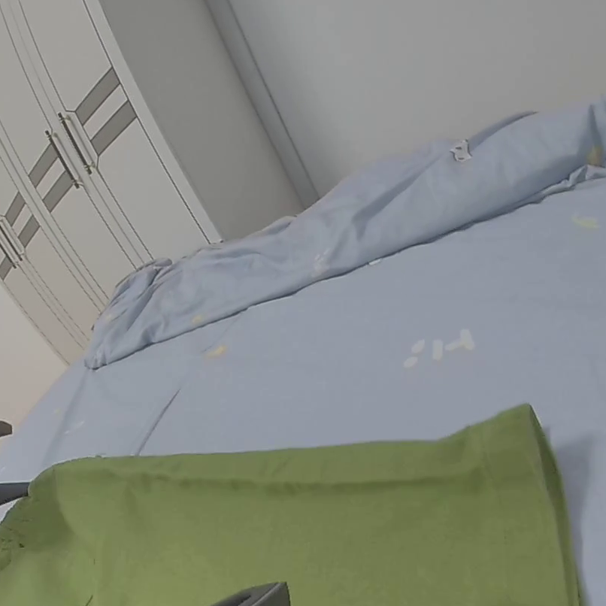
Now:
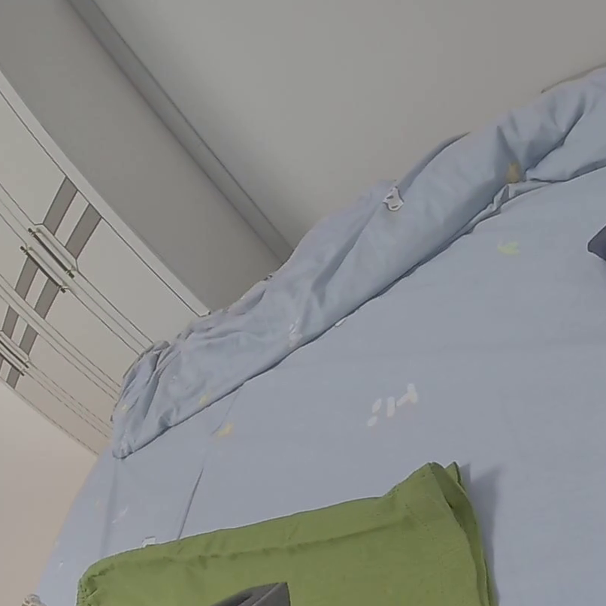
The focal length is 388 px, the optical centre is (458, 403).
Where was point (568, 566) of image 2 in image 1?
out of view
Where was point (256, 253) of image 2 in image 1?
[281, 193]
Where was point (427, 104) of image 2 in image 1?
[495, 88]
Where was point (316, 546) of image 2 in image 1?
[320, 495]
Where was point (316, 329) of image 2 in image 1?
[347, 264]
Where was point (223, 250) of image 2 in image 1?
[251, 183]
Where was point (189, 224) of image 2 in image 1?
[222, 147]
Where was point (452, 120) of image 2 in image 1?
[516, 110]
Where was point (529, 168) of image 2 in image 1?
out of view
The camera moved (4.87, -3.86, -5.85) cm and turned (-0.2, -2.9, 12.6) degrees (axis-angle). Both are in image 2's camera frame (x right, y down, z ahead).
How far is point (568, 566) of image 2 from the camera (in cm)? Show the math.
Match in image 1: out of view, so can't triangulate
Depth by eye ≈ 17.3 cm
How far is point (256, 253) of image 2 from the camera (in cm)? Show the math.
Match in image 1: (281, 193)
Lens distortion: too large to triangulate
Depth by eye ≈ 139.3 cm
